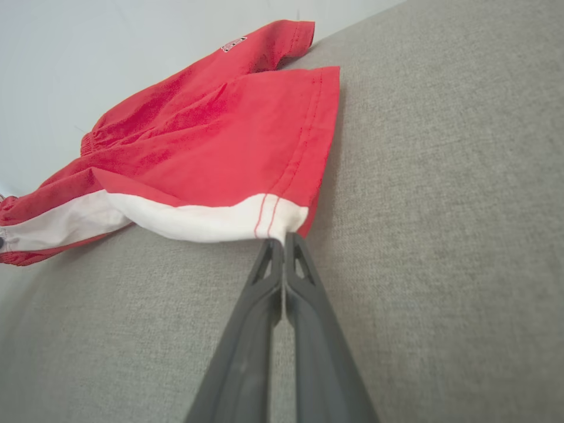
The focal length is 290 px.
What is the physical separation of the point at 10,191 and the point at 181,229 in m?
1.13

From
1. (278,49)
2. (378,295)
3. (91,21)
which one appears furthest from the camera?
(91,21)

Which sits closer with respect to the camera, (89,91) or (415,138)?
(415,138)

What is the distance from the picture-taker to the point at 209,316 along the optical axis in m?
0.14

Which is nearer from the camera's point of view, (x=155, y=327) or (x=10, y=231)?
(x=155, y=327)

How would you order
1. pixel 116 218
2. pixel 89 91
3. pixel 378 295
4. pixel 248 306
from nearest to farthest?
pixel 248 306
pixel 378 295
pixel 116 218
pixel 89 91

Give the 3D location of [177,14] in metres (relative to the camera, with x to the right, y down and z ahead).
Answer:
(-0.164, -0.308, 0.471)

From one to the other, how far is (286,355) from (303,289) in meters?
0.05

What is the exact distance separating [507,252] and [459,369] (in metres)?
0.04

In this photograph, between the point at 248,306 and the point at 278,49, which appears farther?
the point at 278,49

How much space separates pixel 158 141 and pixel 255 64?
4.47 inches

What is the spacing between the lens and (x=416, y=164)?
12.9 cm

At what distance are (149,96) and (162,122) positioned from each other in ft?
0.19

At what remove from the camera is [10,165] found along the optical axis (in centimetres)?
84.2

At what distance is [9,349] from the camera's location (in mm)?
226

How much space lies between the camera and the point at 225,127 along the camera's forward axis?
21.9 cm

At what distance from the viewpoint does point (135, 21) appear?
19.37 inches

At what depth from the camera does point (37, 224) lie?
23.7cm

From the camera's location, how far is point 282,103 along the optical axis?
196mm

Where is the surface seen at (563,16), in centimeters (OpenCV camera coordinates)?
(14.8, -10.3, 14.3)

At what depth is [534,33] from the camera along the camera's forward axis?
14.5 cm

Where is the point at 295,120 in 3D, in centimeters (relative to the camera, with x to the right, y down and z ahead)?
(0.8, -5.6, 18.3)
